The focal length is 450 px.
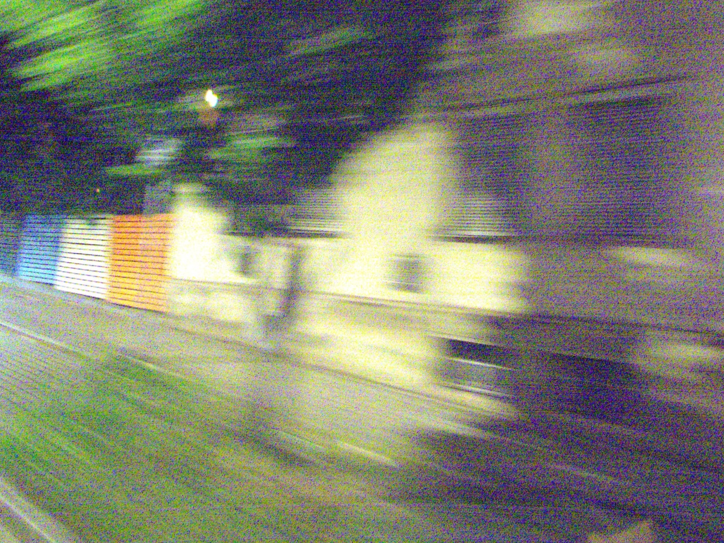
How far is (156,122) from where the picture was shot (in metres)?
2.40

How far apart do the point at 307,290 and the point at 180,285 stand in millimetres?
2829

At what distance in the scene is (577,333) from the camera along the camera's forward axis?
185 inches

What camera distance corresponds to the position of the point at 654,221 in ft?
15.2

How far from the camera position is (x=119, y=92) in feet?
8.03

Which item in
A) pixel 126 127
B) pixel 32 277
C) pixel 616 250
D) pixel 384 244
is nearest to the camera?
pixel 126 127

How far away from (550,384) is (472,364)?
3.11 ft

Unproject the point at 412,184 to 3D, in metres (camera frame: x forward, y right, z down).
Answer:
(5.88, 0.65, -1.09)

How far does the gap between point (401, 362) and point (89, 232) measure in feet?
27.1

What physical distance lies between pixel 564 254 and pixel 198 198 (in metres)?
3.80

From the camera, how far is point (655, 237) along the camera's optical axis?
184 inches

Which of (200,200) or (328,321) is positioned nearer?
(200,200)

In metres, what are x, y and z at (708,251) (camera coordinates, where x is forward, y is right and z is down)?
(4.25, 3.28, -0.18)

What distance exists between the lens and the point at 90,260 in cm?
996

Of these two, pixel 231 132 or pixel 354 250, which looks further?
pixel 354 250

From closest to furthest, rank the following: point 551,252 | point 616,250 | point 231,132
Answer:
point 231,132 → point 616,250 → point 551,252

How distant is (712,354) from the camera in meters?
4.10

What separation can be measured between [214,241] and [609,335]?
613 centimetres

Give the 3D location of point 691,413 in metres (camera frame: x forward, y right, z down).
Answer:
(4.15, 3.07, 1.28)

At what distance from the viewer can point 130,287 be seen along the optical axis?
9.09 m

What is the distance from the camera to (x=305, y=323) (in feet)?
21.4

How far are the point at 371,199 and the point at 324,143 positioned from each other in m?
3.13

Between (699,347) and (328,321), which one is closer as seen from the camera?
(699,347)
